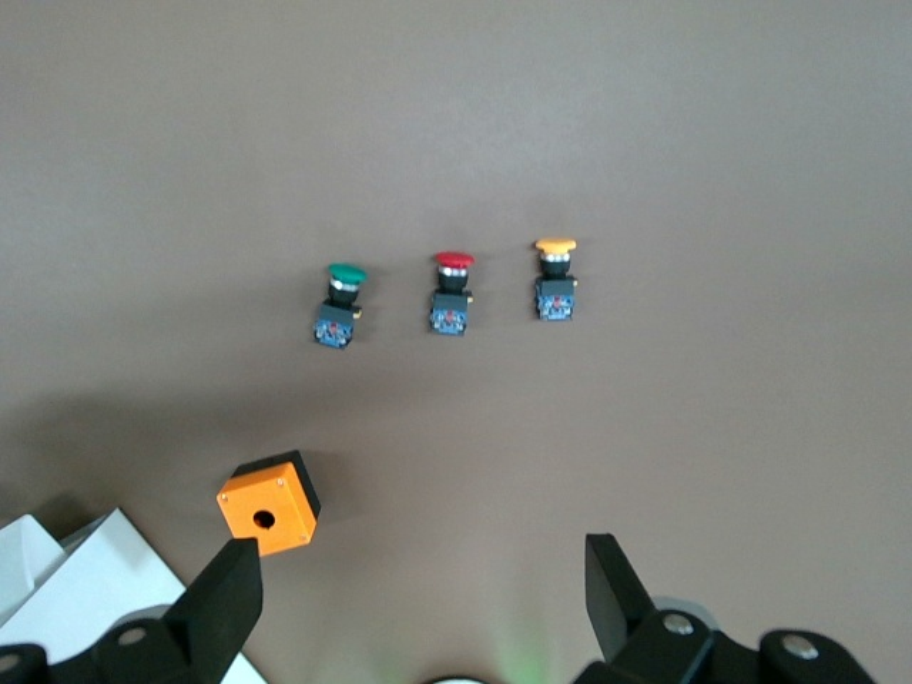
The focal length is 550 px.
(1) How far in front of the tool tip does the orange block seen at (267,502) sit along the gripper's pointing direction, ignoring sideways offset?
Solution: About 36.6 centimeters, forward only.
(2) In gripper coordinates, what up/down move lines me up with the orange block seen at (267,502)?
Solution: You'd move 13.9 centimeters down.
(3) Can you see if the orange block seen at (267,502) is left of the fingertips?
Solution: Yes
